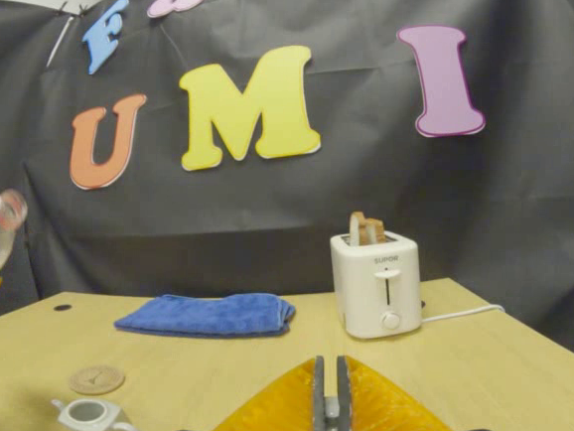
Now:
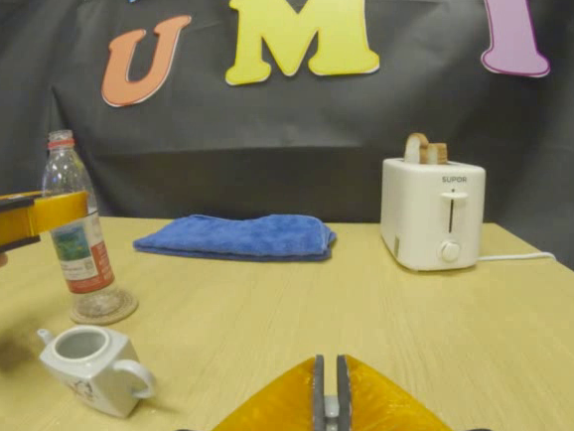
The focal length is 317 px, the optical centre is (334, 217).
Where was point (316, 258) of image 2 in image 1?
[274, 334]
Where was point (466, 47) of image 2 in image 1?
[400, 113]
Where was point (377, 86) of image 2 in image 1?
[320, 164]
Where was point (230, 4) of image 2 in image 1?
[180, 84]
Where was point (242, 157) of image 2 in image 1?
[204, 238]
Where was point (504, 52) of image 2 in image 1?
[438, 113]
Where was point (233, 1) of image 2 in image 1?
[183, 81]
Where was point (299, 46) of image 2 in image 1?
[246, 128]
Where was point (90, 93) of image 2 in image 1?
[60, 174]
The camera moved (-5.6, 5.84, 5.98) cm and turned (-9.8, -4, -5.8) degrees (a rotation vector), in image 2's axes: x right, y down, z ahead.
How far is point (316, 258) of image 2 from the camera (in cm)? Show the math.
Same point in image 1: (274, 334)
Lens distortion: too large to triangulate
Depth by eye ≈ 50.7 cm
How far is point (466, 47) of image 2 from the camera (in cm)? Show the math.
Same point in image 1: (400, 113)
Lens distortion: too large to triangulate
Depth by eye ≈ 53.7 cm
